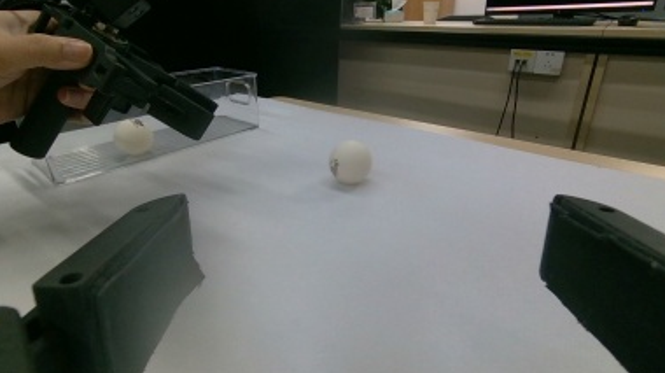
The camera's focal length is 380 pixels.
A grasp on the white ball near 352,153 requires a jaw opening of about 0.038 meters.
